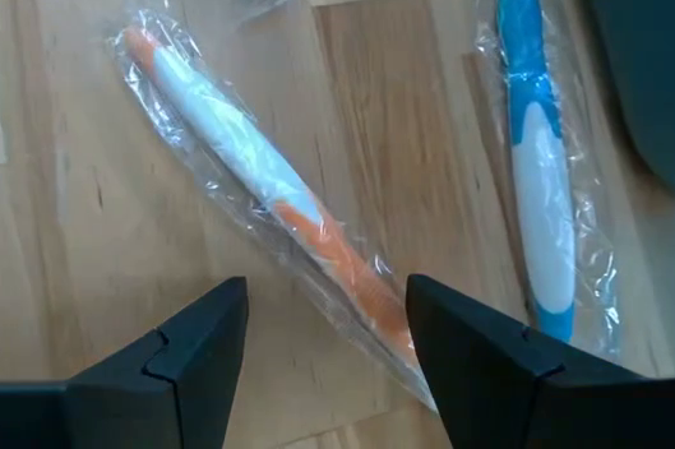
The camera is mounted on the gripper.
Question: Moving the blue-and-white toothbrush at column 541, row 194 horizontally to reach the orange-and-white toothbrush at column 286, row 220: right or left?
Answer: Left

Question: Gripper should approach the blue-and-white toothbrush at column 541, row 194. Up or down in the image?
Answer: Up

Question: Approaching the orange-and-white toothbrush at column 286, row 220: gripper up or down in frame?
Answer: Up

